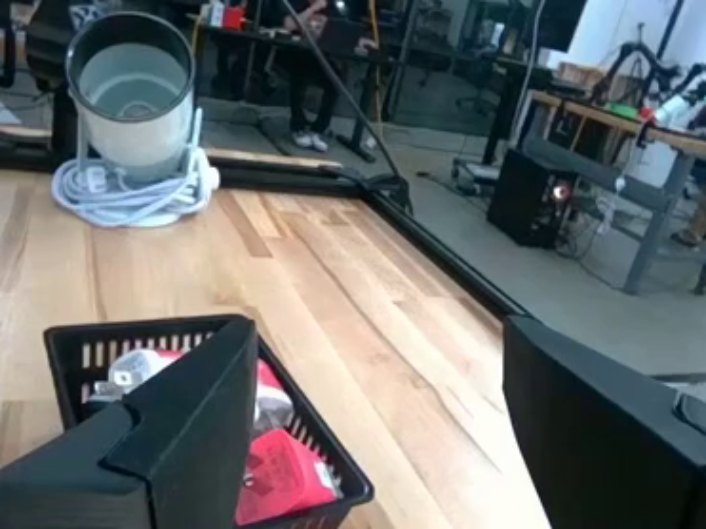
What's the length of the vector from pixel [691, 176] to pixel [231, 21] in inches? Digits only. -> 104.7
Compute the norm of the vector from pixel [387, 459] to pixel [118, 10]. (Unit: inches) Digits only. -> 18.5
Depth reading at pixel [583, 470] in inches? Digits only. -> 3.1
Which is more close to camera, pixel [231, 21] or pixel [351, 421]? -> pixel [351, 421]
